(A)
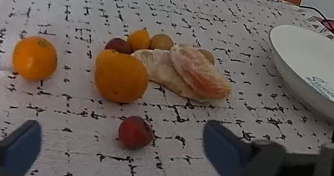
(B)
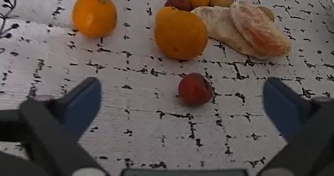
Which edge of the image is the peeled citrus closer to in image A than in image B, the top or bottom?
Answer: Bottom
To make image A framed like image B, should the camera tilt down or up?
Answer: Down
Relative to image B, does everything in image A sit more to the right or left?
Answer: Left
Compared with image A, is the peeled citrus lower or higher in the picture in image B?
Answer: Higher
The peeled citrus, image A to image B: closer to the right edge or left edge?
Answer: Right edge
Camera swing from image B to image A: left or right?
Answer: Right
